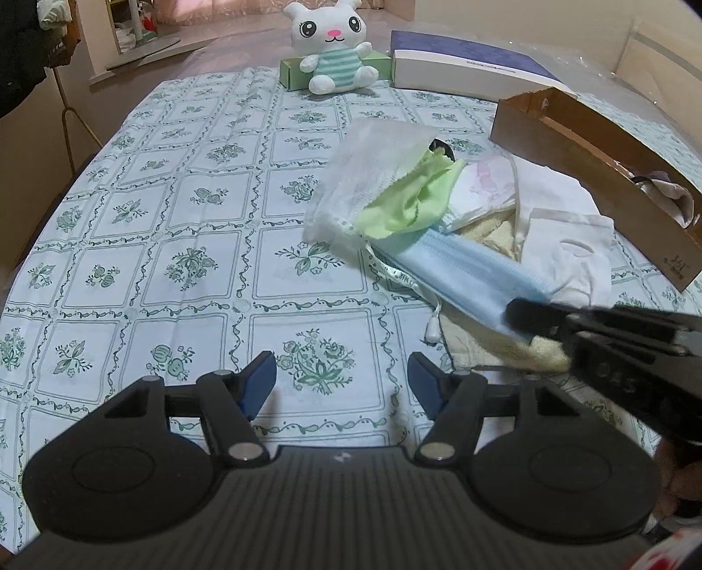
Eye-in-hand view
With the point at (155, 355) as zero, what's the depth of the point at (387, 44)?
From the viewpoint, the point at (387, 44) is farther than the point at (155, 355) by approximately 0.477 metres.
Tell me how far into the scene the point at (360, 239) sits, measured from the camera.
The point at (360, 239) appears at a camera distance of 0.234 metres.
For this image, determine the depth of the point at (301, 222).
Relative to the camera, the point at (301, 222) sits at a depth of 0.280 metres.
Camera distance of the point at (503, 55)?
Along the camera's viewing axis, the point at (503, 55) is 0.529 metres out.
